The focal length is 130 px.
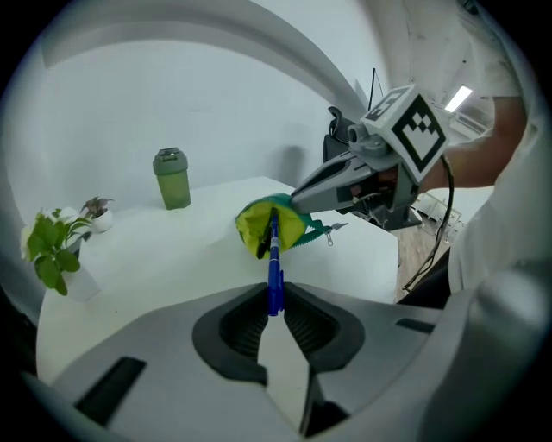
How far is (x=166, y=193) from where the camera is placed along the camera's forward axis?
0.267 meters

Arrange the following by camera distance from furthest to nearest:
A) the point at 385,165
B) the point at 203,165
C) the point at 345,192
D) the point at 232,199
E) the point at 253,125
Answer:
the point at 253,125 > the point at 203,165 > the point at 232,199 > the point at 345,192 > the point at 385,165

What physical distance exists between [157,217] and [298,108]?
88.2 cm

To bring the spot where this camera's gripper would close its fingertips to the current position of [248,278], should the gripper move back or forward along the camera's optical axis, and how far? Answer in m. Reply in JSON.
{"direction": "forward", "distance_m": 0.066}

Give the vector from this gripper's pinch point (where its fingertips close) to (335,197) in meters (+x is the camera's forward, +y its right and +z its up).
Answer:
(0.019, 0.055, 0.077)

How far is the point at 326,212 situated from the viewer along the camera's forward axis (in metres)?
0.363

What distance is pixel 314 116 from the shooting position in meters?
0.749

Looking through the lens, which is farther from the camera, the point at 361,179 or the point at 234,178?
the point at 234,178

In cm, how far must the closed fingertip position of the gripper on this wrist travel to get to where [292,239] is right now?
7.3

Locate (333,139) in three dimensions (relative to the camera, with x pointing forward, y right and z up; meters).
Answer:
(0.526, 0.271, 0.377)

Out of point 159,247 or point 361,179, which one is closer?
point 361,179

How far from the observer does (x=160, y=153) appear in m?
0.222

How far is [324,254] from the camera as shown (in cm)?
23.1

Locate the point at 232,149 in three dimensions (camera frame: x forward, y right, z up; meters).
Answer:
(0.529, -0.194, 0.314)

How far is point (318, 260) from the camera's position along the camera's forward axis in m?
0.218

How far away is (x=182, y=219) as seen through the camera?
0.881 feet

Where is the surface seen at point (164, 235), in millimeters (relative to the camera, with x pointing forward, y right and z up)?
(218, -228, -32)

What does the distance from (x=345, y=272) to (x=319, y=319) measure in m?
0.170

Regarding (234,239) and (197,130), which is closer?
(234,239)

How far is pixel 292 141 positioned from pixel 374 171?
786mm

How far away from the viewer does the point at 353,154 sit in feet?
0.466

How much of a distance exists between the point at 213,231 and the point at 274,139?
628 millimetres

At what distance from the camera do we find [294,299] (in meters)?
0.083

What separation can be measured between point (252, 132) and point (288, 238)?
592mm

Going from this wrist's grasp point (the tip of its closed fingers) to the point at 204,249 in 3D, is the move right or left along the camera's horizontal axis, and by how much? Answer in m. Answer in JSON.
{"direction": "left", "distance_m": 0.132}

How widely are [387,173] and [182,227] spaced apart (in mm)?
348

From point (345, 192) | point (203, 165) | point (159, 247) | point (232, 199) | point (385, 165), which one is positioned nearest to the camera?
point (385, 165)
